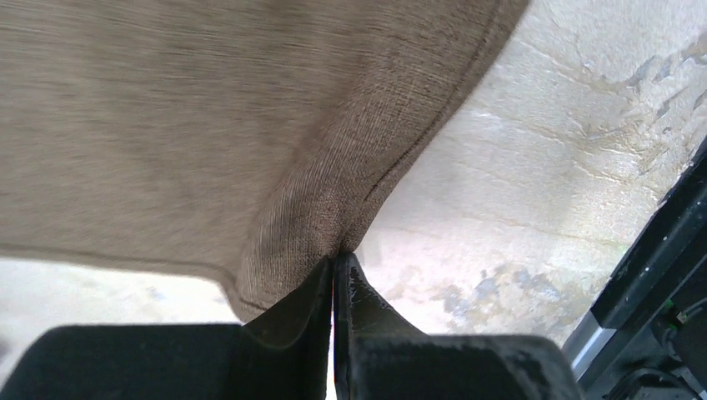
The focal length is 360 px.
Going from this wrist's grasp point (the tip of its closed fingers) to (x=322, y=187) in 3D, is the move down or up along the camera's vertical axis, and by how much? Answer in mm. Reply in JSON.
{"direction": "up", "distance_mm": 31}

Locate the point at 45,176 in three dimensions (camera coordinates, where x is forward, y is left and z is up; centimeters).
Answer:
(15.0, 13.3, 1.2)

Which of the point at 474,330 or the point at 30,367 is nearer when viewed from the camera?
the point at 30,367

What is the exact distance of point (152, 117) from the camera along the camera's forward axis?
0.440 feet

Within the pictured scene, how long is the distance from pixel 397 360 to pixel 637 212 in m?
0.175

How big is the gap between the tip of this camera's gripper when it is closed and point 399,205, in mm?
36

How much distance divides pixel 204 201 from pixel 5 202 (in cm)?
9.0

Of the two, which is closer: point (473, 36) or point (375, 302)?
point (375, 302)

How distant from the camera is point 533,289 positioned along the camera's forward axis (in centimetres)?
18.9

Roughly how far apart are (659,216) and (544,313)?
0.077 meters

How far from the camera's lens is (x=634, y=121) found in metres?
0.133

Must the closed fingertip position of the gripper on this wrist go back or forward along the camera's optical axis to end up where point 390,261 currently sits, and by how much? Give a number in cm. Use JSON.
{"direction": "forward", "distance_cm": 2.9}

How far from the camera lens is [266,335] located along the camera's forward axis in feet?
0.235

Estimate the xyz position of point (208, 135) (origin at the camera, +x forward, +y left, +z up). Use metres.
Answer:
(0.139, 0.059, 0.026)

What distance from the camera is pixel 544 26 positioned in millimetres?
114

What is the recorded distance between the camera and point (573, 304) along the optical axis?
0.196 metres

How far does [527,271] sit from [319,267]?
114 millimetres

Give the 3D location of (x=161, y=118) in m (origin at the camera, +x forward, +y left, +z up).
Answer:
(0.134, 0.075, 0.032)

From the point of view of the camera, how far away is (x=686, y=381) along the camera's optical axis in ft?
0.719

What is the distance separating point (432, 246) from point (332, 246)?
0.159 ft

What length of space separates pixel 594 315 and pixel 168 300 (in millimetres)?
239

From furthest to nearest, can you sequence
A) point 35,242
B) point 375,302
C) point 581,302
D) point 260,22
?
point 581,302 > point 35,242 > point 260,22 > point 375,302

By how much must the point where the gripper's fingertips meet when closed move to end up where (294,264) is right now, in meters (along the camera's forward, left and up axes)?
(0.017, 0.022, -0.003)

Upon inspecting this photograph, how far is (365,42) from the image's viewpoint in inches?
4.66

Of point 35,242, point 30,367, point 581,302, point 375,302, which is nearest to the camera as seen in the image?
point 30,367

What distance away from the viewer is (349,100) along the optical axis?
130mm

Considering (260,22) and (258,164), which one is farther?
(258,164)
